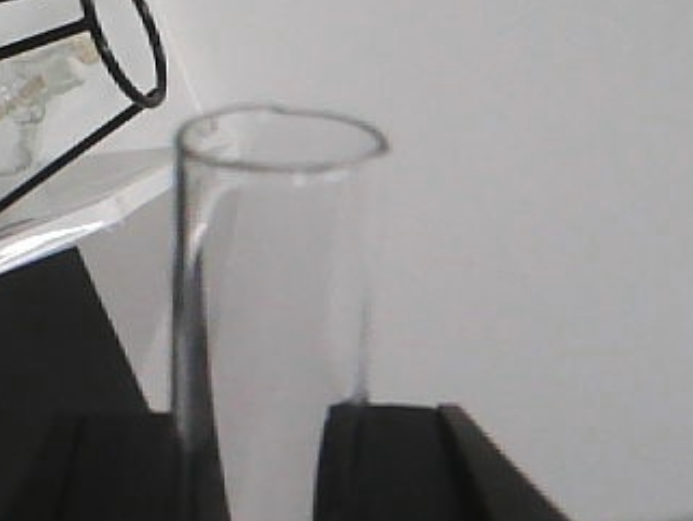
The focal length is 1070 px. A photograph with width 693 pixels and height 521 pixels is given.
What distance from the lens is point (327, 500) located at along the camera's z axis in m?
0.099

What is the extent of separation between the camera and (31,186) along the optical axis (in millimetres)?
525

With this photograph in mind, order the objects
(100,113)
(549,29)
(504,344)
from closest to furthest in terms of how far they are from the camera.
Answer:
(100,113)
(549,29)
(504,344)

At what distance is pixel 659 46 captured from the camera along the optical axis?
1.979 ft

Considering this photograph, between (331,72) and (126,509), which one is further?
(331,72)

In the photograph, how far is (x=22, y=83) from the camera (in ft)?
1.672

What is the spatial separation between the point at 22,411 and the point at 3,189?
114 mm

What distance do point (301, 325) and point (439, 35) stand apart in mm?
519

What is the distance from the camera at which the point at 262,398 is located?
0.109m

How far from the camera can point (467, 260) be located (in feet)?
2.115

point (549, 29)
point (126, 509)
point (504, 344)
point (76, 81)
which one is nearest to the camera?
point (126, 509)

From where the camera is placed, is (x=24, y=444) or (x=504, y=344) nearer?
(x=24, y=444)

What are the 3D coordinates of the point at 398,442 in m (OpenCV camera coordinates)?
(0.005, 0.017, 0.105)

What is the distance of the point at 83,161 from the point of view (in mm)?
595

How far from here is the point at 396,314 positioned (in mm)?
658

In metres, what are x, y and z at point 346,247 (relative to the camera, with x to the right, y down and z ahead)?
(0.000, -0.002, 0.124)

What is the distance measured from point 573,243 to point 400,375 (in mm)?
131

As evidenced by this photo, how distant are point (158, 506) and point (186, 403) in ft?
0.060

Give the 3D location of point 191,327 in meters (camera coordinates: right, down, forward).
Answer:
(-0.016, 0.007, 0.107)

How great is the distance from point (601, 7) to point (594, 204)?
111 millimetres

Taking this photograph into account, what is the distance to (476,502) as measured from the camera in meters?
0.094

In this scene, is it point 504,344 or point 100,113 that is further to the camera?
point 504,344
